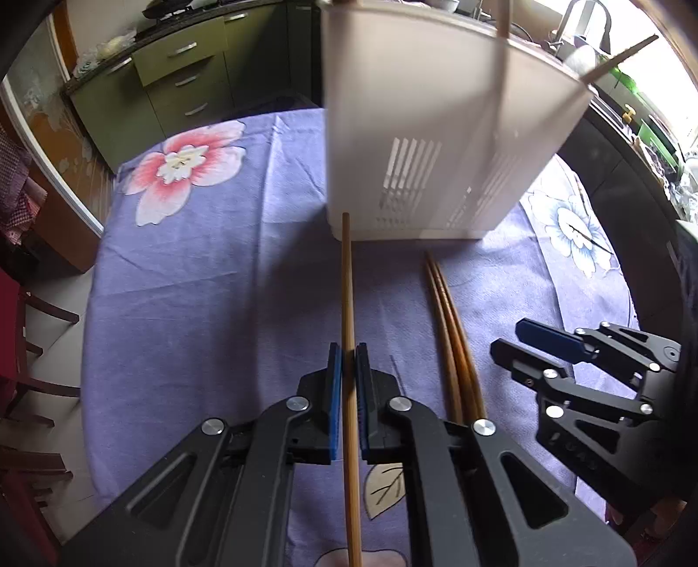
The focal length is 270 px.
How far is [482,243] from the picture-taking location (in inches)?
8.17

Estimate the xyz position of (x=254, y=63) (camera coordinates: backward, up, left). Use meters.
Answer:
(-1.112, 1.291, 0.550)

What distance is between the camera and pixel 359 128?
0.104 m

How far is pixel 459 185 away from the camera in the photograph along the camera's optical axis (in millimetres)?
143

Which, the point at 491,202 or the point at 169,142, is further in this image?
the point at 169,142

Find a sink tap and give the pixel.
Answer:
[607, 32]

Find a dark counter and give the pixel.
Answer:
(108,60)

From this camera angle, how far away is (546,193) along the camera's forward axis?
251 millimetres

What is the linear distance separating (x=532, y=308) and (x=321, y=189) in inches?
8.03

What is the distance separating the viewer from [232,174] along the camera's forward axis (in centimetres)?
22.5

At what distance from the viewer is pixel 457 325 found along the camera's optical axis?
17.5 cm

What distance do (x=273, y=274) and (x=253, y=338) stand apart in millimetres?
47

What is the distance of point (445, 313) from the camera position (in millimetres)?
178

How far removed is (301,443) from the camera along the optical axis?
6.6 cm

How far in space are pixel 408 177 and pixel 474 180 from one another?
0.042 metres

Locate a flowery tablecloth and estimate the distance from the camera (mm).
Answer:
(209,271), 182 mm

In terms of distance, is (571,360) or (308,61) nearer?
(571,360)

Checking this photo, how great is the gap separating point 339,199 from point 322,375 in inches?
3.94

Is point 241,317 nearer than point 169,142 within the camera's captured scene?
Yes

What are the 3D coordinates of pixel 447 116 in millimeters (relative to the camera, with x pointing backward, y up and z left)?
(-98, 74, -44)
